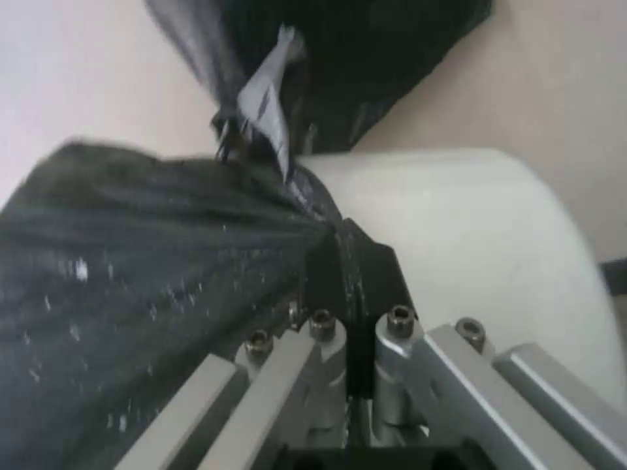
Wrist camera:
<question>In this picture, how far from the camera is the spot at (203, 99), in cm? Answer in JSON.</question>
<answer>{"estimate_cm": 43.0}</answer>
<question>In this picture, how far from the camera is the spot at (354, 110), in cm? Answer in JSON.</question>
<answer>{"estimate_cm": 36.0}</answer>
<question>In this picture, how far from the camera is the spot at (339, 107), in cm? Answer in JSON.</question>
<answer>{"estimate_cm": 35.9}</answer>
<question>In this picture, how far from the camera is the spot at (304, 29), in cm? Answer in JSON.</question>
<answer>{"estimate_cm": 31.1}</answer>
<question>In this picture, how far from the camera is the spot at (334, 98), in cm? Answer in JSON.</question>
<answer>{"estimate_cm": 35.2}</answer>
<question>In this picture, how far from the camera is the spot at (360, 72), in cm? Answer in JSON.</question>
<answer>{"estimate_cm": 33.2}</answer>
